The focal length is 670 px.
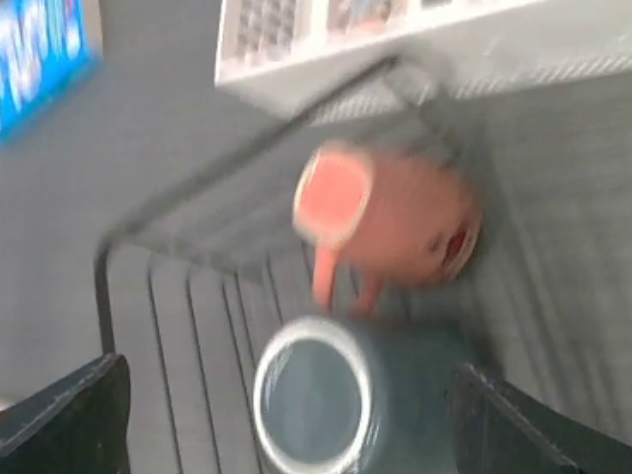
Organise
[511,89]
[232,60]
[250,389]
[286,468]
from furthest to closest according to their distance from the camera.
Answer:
[250,389] → [232,60] → [511,89] → [286,468]

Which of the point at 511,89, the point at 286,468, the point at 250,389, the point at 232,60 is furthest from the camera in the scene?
the point at 250,389

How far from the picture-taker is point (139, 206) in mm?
585

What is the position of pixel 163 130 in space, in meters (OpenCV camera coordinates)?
(-0.132, -0.090, 0.582)

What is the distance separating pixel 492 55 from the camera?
35.4 cm

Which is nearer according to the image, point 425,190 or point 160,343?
point 425,190

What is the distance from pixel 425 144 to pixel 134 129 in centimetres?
30.2

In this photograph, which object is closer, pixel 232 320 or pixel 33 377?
pixel 232 320

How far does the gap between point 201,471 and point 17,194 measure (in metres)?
0.404

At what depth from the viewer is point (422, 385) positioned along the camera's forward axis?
30.2 cm

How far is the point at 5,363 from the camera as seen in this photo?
0.684 m

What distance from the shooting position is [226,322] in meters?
0.497

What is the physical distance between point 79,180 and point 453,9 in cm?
44.5

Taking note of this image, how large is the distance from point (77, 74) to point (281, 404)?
482mm

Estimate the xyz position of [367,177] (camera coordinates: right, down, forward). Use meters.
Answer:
(0.023, -0.026, 0.304)

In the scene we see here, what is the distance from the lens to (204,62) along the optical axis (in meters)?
0.563

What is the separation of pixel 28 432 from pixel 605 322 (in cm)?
30.7

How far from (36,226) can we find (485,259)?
492 millimetres

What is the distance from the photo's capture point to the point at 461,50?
0.352 meters

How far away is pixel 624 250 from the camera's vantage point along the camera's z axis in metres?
0.338

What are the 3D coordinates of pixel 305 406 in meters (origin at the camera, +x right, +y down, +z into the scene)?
(-0.005, 0.079, 0.306)

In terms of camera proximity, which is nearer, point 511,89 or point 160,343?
point 511,89

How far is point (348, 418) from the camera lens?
0.289 meters
